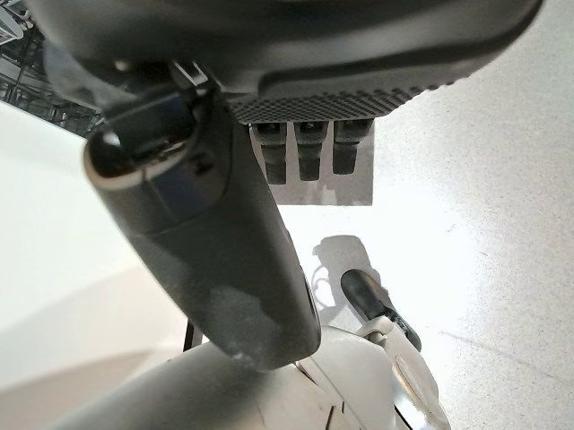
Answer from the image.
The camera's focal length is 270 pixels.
- The surface at (461,242) is how far from the surface at (540,147) in mm? Roughly is fine. Just the number.
= 250
- Camera distance of the surface at (540,147) in mm? Roughly is fine. Just the number.
= 554
- How far does the camera sit from the surface at (502,349) in mm? Roughly is fine. Just the number.
= 526
- Give me the range from the camera to the surface at (461,267). In mm, please. Roughly is fine. Just the number.
= 567
- Guess how far the surface at (346,152) is from the lens. In mm, please. Roughly is fine. Just the number.
= 164
- Find the distance between the surface at (284,290) and the surface at (356,278). In mm, please. Roughly is fine. Just the number.
= 571
